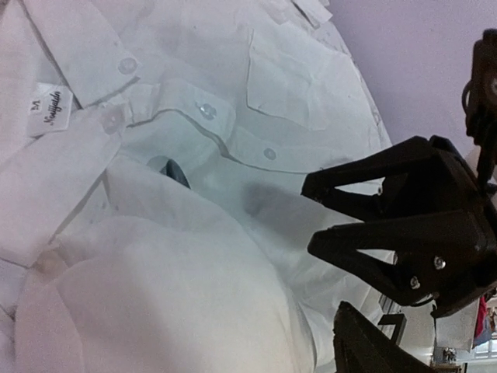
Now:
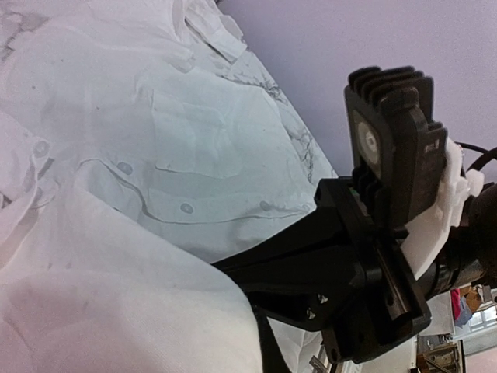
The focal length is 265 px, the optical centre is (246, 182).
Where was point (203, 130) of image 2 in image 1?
[295, 80]
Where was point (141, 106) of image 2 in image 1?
[239, 41]
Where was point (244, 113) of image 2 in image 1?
[330, 75]
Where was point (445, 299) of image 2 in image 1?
[472, 313]
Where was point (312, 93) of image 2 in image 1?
[387, 75]
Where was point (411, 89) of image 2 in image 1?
moved
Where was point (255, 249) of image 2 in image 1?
moved
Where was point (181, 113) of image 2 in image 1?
[276, 58]
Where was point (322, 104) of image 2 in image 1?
[395, 88]
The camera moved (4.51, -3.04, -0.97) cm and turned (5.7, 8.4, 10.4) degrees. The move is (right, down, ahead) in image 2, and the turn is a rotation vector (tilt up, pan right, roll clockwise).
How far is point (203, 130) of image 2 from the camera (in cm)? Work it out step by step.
Match in image 1: (295, 80)
Lens distortion: too large to triangulate
Estimated depth ≈ 31.2 cm
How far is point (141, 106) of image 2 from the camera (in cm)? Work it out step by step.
Match in image 1: (239, 41)
Lens distortion: too large to triangulate
Estimated depth ≈ 25.9 cm
